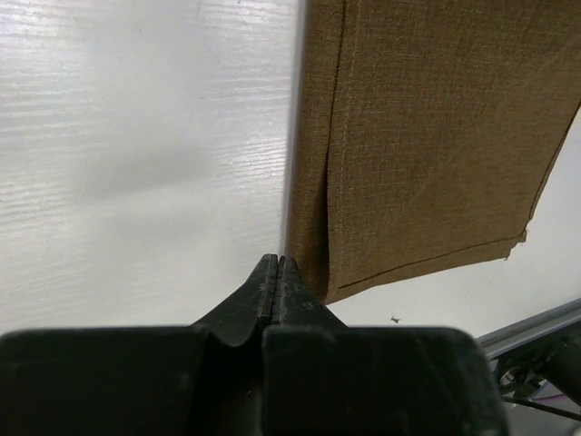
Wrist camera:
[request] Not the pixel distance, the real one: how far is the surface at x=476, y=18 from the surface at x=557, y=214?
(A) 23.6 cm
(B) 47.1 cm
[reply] (A) 23.6 cm
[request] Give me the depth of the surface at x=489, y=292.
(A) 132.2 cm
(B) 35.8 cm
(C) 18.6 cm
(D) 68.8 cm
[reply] (B) 35.8 cm
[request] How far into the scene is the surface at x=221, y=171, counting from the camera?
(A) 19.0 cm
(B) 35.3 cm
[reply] (A) 19.0 cm
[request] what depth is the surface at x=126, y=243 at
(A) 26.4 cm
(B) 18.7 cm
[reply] (B) 18.7 cm
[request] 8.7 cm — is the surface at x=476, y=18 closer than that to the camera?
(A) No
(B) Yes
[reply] (A) No
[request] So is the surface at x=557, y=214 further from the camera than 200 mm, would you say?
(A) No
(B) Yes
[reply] (B) Yes
